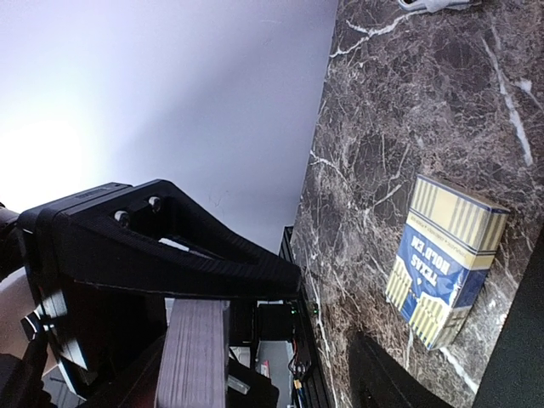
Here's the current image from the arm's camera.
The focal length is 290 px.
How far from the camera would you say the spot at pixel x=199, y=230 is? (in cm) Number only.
11.6
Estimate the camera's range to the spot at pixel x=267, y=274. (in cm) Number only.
9.1
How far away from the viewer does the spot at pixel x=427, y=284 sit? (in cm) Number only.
15.0
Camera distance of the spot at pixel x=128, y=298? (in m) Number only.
0.121
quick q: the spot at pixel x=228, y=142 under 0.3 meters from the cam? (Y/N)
N
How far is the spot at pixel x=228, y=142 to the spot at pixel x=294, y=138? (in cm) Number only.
11.7
